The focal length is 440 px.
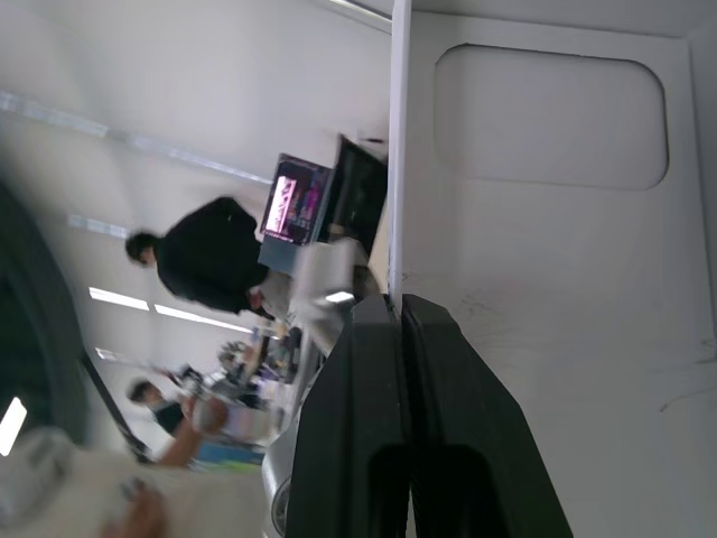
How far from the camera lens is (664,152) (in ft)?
0.472

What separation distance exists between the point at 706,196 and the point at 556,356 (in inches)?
3.02

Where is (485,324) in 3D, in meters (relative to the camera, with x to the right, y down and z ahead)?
(0.037, 0.016, 0.123)

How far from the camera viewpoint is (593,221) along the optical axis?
134 mm

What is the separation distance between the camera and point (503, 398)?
6.6 centimetres

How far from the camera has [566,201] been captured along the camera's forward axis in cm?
13.4

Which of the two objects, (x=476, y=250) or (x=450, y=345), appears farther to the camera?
(x=476, y=250)

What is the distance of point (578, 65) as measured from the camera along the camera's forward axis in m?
0.146

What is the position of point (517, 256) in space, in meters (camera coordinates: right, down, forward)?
(0.048, -0.004, 0.128)

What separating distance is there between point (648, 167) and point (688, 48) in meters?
0.050

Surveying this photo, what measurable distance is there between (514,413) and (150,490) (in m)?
1.008

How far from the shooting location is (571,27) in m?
0.146

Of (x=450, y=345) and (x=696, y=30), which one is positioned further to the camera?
(x=696, y=30)

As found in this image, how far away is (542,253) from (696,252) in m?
0.052

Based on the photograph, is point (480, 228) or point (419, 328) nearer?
point (419, 328)

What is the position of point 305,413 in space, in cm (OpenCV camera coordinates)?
(-0.7, 2.1, 6.5)

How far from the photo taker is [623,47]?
146 mm

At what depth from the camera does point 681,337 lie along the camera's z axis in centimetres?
12.9

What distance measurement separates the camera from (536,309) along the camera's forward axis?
0.125 metres

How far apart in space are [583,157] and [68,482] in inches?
41.97
